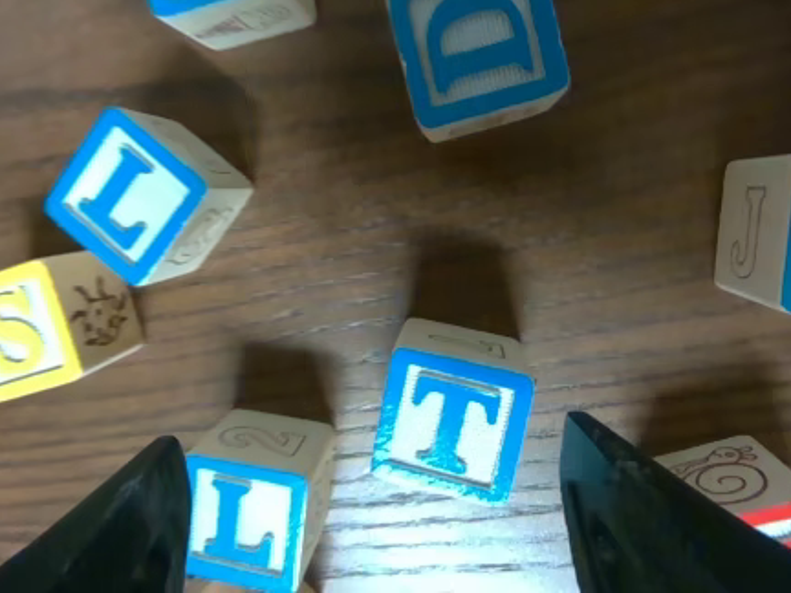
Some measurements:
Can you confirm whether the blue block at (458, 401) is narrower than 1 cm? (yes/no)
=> no
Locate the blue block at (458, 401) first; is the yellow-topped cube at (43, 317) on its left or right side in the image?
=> left
